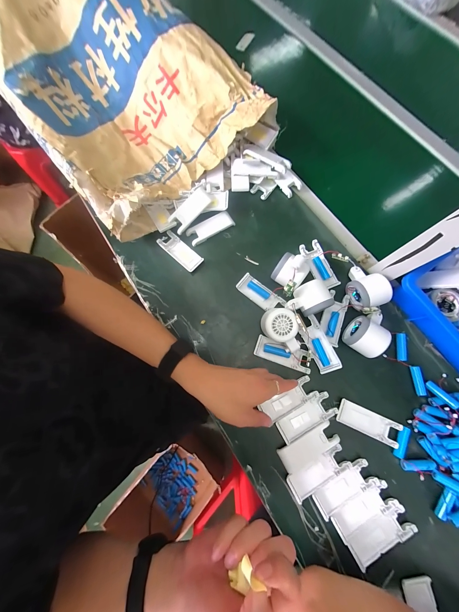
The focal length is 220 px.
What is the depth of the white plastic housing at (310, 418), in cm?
37.0
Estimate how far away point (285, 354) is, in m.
0.381
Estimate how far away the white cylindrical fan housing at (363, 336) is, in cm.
37.9
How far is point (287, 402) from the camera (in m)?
0.377
